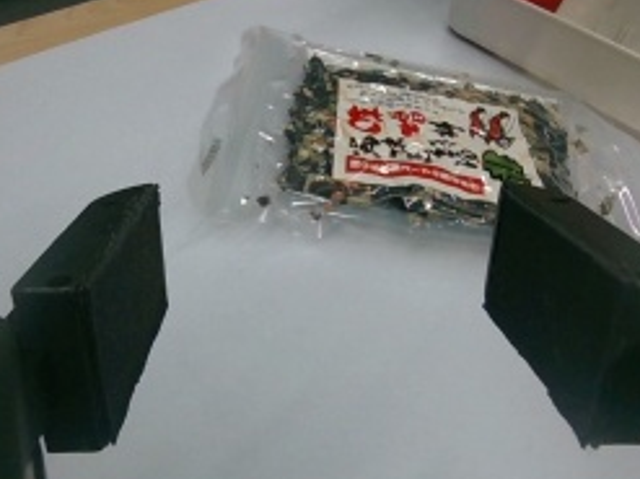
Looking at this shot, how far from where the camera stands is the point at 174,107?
345 mm

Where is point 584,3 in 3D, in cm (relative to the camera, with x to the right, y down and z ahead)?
(21.2, -18.9, 46.3)

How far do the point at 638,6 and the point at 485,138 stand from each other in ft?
0.800

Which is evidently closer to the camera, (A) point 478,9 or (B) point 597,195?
(B) point 597,195

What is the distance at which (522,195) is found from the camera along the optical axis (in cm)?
10.2

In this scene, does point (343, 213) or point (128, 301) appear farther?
point (343, 213)

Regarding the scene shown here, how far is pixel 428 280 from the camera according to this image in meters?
0.284

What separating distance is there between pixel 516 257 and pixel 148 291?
6.5 centimetres

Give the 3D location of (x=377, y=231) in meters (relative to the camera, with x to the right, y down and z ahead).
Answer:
(0.030, -0.004, 0.301)

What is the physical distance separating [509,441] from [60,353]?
20.8 cm

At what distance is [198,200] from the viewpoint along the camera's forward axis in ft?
0.941

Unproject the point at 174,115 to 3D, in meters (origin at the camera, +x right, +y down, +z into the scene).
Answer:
(-0.089, -0.076, 0.340)

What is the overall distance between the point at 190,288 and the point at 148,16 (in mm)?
272

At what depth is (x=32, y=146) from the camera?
30.1 centimetres

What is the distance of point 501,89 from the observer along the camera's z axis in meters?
0.400

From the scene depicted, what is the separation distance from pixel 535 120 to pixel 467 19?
11.8cm

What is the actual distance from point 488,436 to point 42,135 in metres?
0.274

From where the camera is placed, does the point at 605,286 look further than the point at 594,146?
No

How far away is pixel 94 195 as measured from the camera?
0.285 metres

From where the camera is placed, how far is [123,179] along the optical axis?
0.296m

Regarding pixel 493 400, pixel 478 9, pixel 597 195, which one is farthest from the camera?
pixel 478 9

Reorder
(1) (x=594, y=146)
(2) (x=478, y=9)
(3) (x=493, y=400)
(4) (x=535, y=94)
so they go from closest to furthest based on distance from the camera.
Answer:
(3) (x=493, y=400) < (1) (x=594, y=146) < (4) (x=535, y=94) < (2) (x=478, y=9)

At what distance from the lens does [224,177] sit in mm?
294
